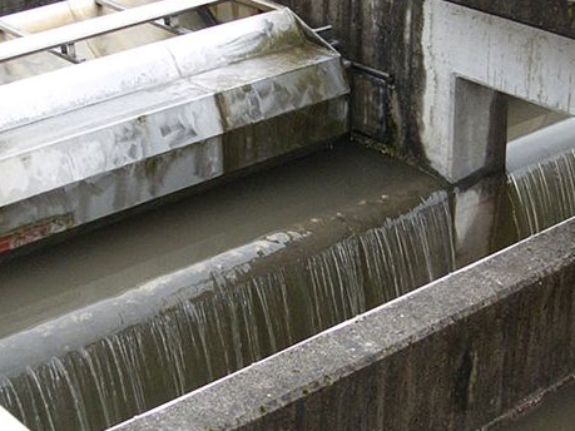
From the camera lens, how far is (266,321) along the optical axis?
6.87 meters

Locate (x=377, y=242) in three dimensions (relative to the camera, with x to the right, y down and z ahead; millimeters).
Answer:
(535, 161, 7462)

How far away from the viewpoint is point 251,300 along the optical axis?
6856 millimetres

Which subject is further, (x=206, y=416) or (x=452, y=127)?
(x=452, y=127)

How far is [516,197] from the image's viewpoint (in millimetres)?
8405

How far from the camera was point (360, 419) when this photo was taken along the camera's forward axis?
5177 millimetres

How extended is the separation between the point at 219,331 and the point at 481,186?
2.32 metres

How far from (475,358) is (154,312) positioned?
73.7 inches

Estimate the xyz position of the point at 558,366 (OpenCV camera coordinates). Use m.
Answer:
(1.30, 0.73, 6.05)

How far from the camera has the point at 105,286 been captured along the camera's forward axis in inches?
270

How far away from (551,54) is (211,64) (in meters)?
2.08

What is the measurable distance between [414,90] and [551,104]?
109cm

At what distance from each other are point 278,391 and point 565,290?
1714 millimetres

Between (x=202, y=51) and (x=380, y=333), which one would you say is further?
(x=202, y=51)

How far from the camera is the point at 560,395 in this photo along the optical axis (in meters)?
6.08

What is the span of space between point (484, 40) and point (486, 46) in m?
0.04

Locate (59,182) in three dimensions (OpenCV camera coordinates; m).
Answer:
(-1.26, -0.18, 6.89)

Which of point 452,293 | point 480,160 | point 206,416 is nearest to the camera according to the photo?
point 206,416

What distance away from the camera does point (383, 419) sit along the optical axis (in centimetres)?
529

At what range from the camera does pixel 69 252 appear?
7.21 meters

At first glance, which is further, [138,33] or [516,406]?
[138,33]

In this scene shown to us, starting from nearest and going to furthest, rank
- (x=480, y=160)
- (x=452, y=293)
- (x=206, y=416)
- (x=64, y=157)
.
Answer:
1. (x=206, y=416)
2. (x=452, y=293)
3. (x=64, y=157)
4. (x=480, y=160)

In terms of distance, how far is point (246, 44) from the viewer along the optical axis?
799 cm
